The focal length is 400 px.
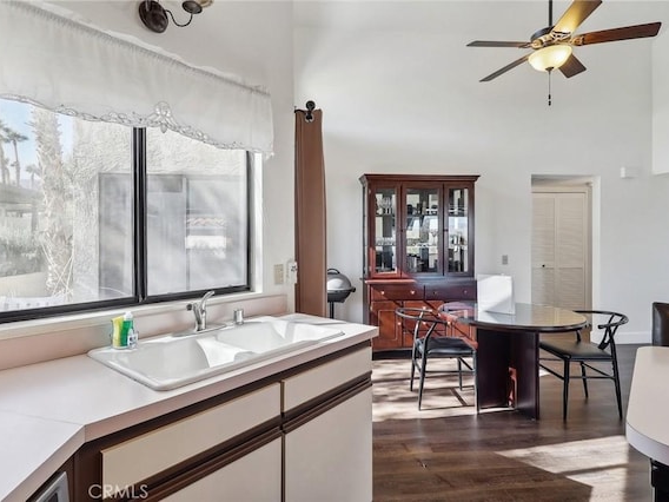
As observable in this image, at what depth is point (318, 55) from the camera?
14.2ft

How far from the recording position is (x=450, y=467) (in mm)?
2294

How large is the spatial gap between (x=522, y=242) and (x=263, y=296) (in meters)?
3.72

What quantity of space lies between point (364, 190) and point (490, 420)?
2.62 meters

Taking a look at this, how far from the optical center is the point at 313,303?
2.53 metres

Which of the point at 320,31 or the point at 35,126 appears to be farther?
the point at 320,31

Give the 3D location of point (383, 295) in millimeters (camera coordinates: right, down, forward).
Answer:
(515, 467, 4256)

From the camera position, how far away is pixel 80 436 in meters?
0.85

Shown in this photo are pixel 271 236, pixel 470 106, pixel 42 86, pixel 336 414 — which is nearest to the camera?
pixel 42 86

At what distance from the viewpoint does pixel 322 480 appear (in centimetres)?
157

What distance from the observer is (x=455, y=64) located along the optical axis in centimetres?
461

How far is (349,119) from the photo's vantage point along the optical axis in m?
4.56

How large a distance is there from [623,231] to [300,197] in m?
4.46

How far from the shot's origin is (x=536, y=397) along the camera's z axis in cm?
287

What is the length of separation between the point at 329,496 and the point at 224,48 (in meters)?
2.11

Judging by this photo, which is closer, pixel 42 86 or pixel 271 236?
pixel 42 86

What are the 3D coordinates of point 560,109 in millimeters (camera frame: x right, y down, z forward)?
(2692, -1696, 4843)

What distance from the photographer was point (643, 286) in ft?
16.4

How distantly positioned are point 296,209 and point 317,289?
0.52 m

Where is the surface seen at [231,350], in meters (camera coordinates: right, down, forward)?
(-0.43, 0.41, 1.66)

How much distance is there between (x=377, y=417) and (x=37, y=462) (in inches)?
97.5

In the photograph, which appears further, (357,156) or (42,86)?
(357,156)

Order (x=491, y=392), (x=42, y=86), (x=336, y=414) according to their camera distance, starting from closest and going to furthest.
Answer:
(x=42, y=86) < (x=336, y=414) < (x=491, y=392)
